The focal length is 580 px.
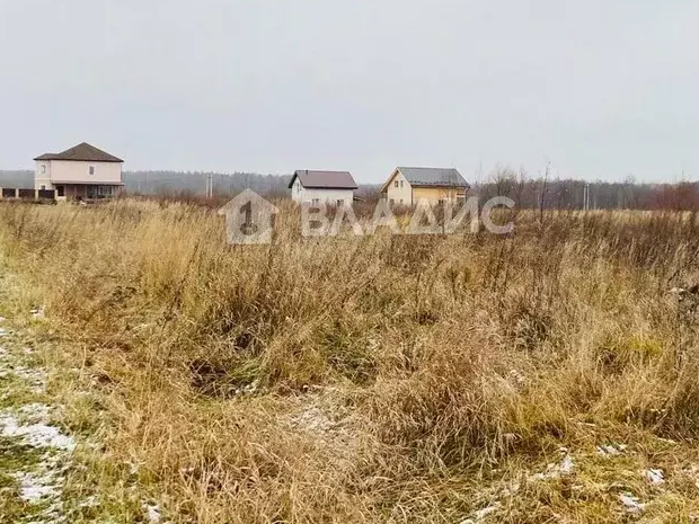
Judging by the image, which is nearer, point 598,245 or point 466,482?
point 466,482

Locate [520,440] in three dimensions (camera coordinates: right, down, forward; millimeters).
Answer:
(941, 972, 3231)

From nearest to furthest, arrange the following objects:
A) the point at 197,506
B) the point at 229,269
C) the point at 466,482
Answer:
the point at 197,506, the point at 466,482, the point at 229,269

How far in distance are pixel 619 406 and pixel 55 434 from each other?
3.25 m

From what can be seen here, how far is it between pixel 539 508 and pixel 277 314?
3.07 m

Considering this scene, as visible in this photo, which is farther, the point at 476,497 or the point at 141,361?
the point at 141,361

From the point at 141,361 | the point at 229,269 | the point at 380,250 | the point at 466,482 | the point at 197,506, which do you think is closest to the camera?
the point at 197,506

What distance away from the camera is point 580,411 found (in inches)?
139

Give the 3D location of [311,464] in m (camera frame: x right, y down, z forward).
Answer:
(-0.17, 0.92, 2.74)

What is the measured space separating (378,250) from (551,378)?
15.7ft

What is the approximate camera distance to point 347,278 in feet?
20.8

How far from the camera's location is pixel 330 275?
6.34 meters

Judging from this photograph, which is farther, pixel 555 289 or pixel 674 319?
pixel 555 289

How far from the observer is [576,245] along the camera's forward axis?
8.36 metres

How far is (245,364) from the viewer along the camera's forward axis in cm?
466

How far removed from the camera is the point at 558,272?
6.86 m

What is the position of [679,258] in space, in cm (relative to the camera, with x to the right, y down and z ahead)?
(455, -5, 787)

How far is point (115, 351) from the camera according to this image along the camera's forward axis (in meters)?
4.82

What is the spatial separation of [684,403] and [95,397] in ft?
12.1

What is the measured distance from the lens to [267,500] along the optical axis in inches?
95.4

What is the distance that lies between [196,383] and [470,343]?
6.58 feet

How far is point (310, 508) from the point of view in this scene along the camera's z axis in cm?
235

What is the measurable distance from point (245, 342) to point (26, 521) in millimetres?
2613
